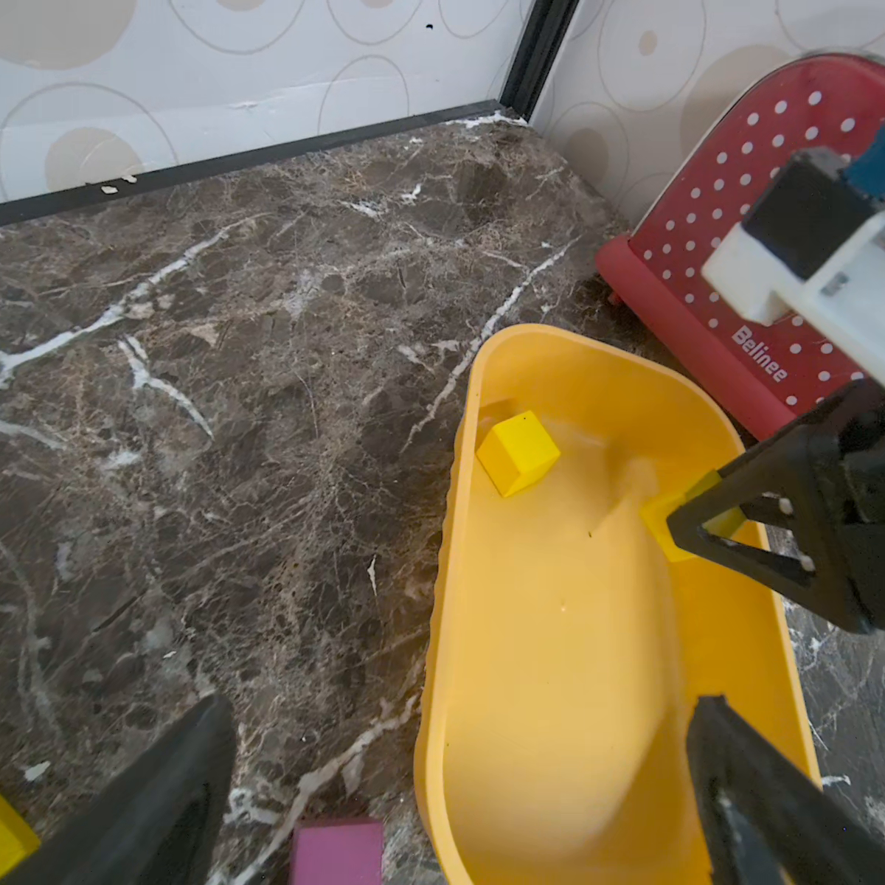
If a scanner moves across this frame right to left, which of the yellow cube @ (x=518, y=453) or the purple block @ (x=336, y=849) gets scanned earlier?
the yellow cube
Horizontally speaking, is the yellow cube @ (x=518, y=453) between the purple block @ (x=336, y=849) and the right edge of the image?
yes
Which of the yellow cube @ (x=518, y=453) or the purple block @ (x=336, y=849) survives longer if the picture is cropped downward from its top?
the purple block
